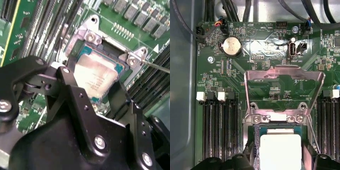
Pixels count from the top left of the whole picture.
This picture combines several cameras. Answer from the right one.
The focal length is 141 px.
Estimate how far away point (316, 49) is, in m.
0.16
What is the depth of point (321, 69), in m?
0.16
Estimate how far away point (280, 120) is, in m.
0.15
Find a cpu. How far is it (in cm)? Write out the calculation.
Location: (279, 149)
Opposite edges: (259, 149), (301, 149)
Apparent size = 301 − 259 = 42 px
Actual size ≈ 4.3 cm
Depth = focal length × actual size / apparent size = 141 × 4.3 / 42 = 14.4 cm
